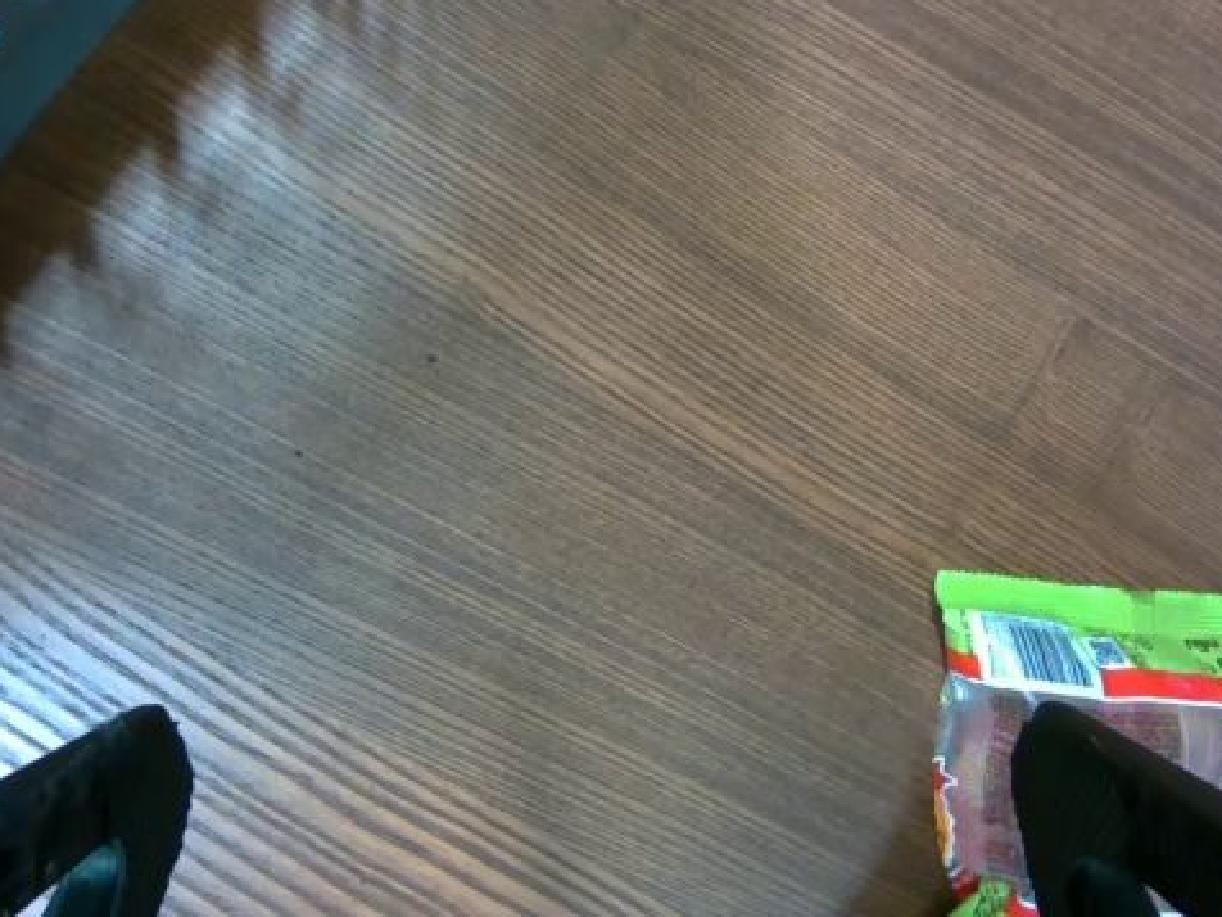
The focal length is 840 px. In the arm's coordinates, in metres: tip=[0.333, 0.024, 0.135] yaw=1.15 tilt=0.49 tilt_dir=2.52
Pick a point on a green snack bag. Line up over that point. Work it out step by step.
Green snack bag: at (1205, 671)
Spot straight below the gripper: (549, 585)
Gap right in the image ≈ 0.210 m
Gap up in the image ≈ -0.028 m
Image right, in the arm's axes = (cos(yaw), sin(yaw)) = (cos(1.15), sin(1.15)) = (0.408, 0.913)
Image up, in the arm's axes = (-sin(yaw), cos(yaw)) = (-0.913, 0.408)
Move = gap right · image right + gap up · image up = 0.210 · (0.408, 0.913) + (-0.028) · (-0.913, 0.408) = (0.111, 0.180) m
Target = tip + move = (0.333, 0.024) + (0.111, 0.180) = (0.444, 0.204) m
Distance to move = √(0.111² + 0.180²) = 0.211 m
Lined up already (within 0.02 m)? 0.211 ≥ 0.02, so no
